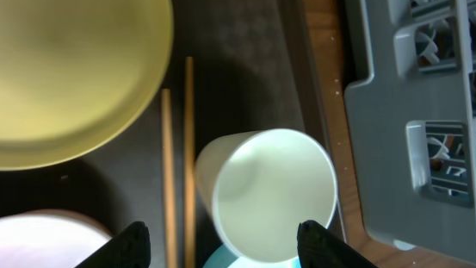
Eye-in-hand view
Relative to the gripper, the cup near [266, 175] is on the right.
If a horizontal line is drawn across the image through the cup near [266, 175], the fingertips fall below it.
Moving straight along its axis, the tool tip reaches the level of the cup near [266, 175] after 4.1in.
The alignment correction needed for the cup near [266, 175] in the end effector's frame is 1.3in to the right and 1.8in down.
